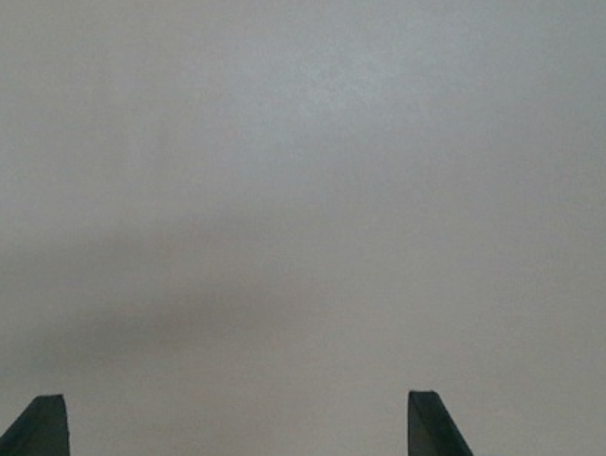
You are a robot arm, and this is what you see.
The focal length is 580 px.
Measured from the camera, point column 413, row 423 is 14.8 cm away.
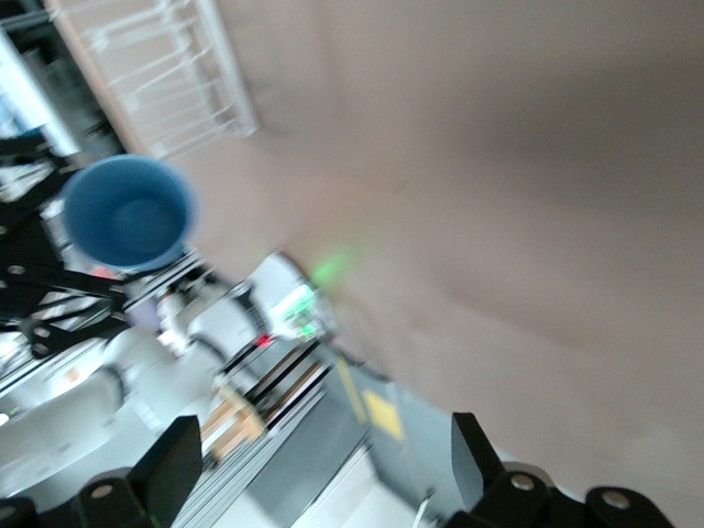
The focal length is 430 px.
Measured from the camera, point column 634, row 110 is 32.1 cm away.
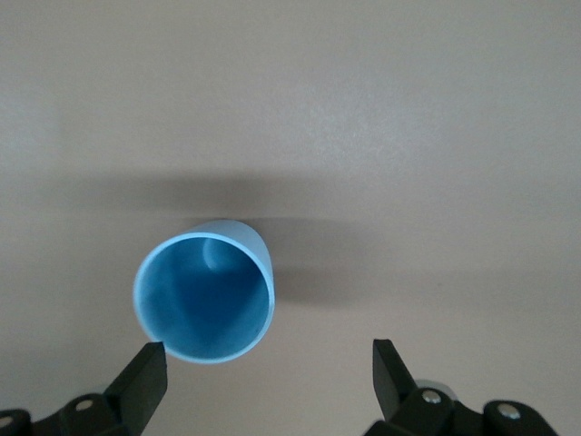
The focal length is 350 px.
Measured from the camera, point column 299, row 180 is 29.1 cm away.
